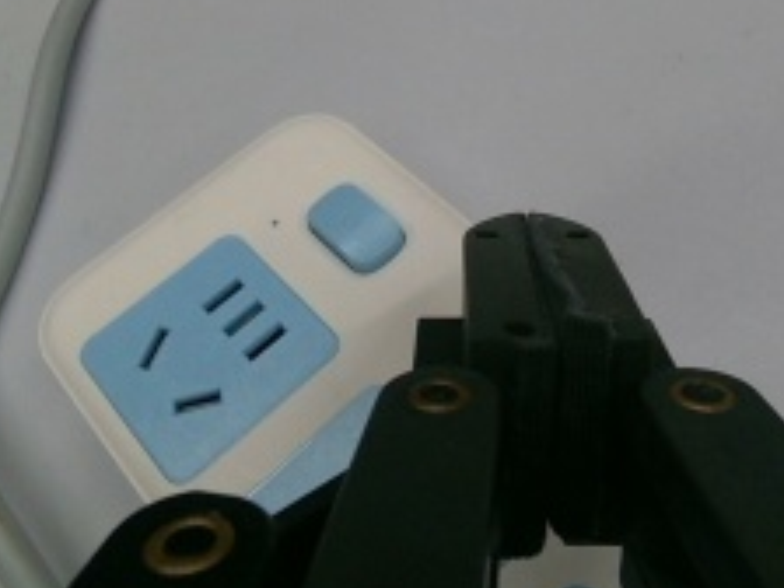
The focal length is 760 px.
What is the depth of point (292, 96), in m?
0.194
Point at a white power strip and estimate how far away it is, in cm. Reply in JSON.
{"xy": [239, 327], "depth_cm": 12.9}
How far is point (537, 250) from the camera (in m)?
0.103
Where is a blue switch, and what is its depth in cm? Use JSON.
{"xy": [355, 225], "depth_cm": 13.5}
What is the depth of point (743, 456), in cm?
6.7
